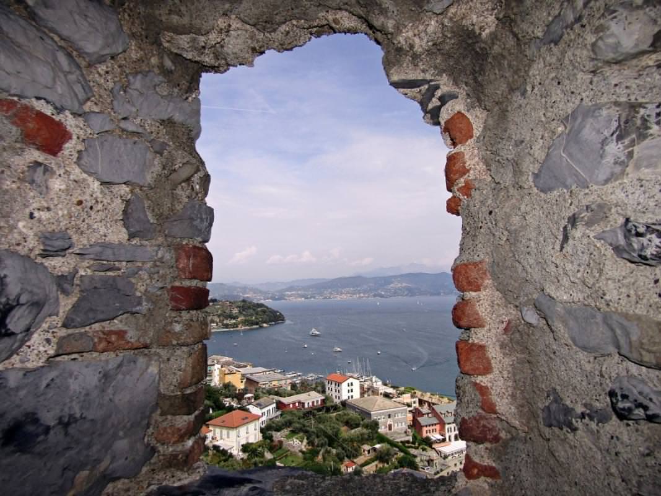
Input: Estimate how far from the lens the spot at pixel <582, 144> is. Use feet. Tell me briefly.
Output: Maybe 3.8 ft.
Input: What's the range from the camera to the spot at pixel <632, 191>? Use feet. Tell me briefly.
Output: It's 3.6 ft away.
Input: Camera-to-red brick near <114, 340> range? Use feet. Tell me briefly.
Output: Maybe 4.4 ft.
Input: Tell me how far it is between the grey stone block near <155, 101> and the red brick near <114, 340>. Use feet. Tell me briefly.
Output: They're about 2.2 ft apart.
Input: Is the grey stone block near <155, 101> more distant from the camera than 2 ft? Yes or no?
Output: Yes
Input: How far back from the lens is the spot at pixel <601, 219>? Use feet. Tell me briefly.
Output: It's 3.7 ft away.
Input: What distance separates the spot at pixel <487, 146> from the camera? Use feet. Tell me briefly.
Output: It's roughly 4.3 ft from the lens.
